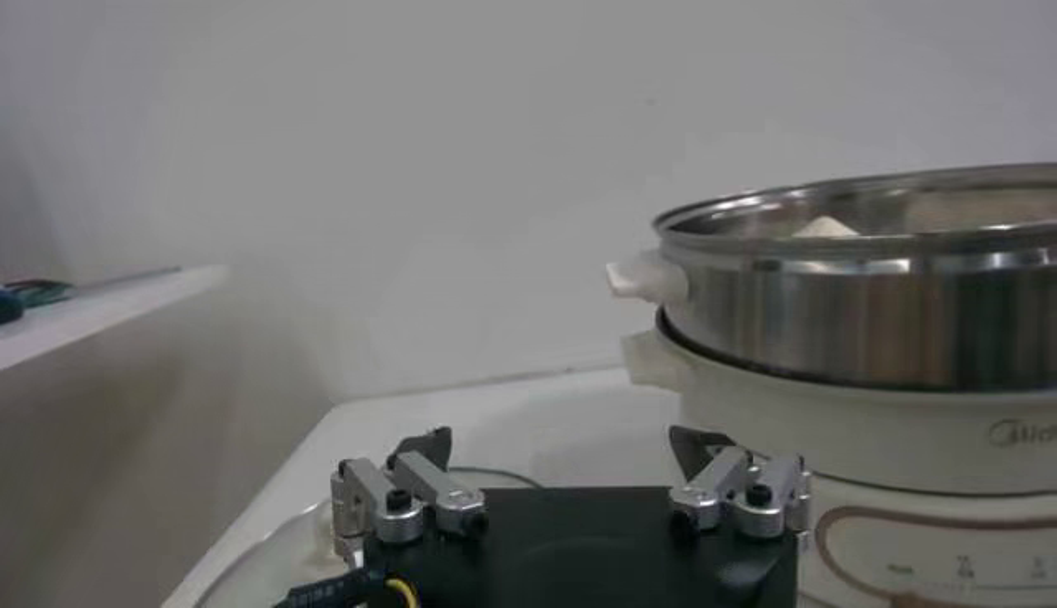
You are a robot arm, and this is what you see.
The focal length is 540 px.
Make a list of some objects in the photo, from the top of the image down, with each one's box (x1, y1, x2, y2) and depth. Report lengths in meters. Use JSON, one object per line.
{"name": "stainless steel steamer pot", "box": [608, 164, 1057, 392], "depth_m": 0.228}
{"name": "white shelf", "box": [0, 266, 228, 370], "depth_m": 0.381}
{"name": "white electric cooker", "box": [624, 330, 1057, 608], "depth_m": 0.260}

